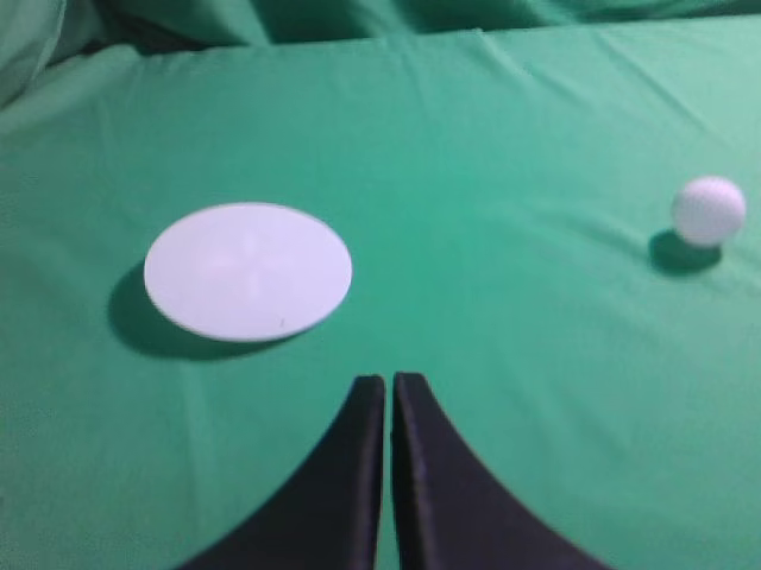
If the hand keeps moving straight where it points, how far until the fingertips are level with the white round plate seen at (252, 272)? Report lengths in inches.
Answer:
8.7 in.
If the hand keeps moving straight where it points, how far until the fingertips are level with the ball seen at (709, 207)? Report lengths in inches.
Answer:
9.0 in.
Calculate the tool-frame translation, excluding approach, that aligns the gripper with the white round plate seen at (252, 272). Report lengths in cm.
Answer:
Left by 8.0 cm, then down by 5.6 cm.
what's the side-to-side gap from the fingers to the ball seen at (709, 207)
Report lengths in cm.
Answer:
Right by 18.5 cm.
